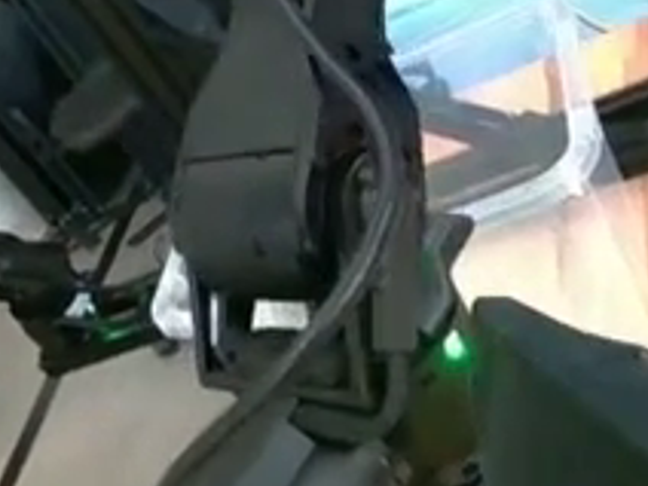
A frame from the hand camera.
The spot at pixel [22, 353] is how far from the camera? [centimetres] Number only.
278

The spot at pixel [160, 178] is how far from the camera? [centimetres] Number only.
310

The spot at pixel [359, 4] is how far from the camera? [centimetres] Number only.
31

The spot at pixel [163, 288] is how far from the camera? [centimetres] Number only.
56

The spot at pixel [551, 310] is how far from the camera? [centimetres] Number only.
52

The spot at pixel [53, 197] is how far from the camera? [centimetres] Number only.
317

